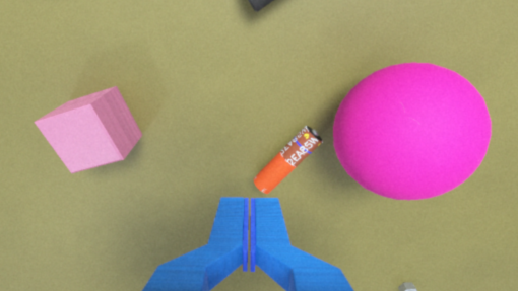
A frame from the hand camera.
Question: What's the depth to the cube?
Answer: 144 millimeters

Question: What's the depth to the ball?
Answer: 111 millimeters

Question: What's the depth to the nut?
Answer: 245 millimeters

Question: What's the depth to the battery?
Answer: 174 millimeters

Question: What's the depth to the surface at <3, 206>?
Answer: 214 millimeters

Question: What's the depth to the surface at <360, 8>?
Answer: 144 millimeters

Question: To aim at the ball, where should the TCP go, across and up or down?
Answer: right by 63 millimeters, up by 32 millimeters

